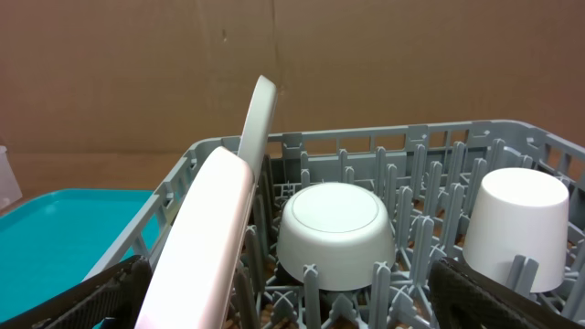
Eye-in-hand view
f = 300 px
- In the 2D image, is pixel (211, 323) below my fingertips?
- yes
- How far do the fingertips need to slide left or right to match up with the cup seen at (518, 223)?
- right 7 in
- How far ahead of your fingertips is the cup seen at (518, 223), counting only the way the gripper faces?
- 5 in
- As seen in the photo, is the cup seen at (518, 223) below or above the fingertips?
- above
